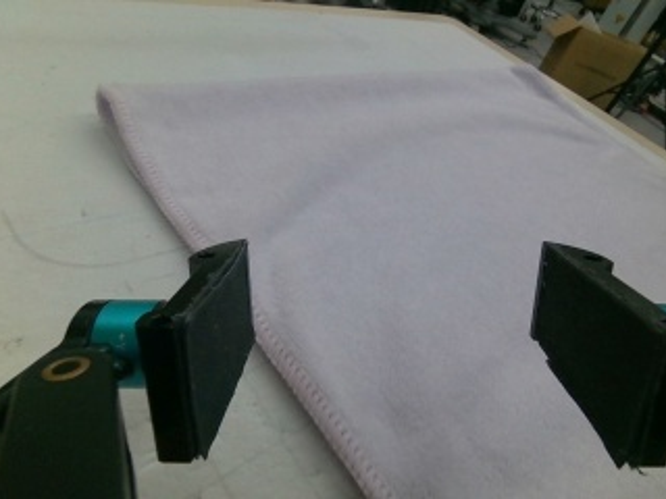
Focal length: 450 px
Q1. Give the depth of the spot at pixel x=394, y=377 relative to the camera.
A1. 15.5 centimetres.

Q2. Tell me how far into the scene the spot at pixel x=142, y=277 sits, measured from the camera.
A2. 15.7 centimetres.

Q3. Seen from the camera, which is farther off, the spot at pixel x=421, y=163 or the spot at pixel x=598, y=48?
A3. The spot at pixel x=598, y=48.

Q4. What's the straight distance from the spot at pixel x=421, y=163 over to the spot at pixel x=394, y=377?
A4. 14.9 centimetres.

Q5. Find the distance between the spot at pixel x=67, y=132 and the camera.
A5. 20.0 centimetres.

